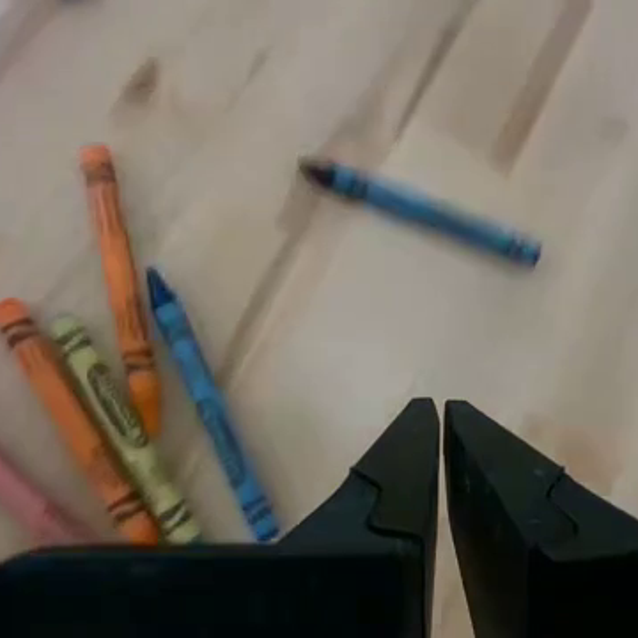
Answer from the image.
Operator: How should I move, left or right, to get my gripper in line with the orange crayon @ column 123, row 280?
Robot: left
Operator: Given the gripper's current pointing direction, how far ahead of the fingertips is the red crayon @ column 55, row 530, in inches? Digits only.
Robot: 1.4
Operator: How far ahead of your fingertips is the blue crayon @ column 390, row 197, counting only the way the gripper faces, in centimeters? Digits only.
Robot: 10.6
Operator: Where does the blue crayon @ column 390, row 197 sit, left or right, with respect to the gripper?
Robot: left
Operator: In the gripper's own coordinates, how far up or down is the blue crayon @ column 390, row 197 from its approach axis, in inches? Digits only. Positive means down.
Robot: -1.1
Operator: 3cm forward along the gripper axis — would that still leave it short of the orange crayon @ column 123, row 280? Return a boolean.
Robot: true
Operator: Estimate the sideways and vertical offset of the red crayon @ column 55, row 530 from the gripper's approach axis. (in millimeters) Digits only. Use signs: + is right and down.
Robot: -106, 56
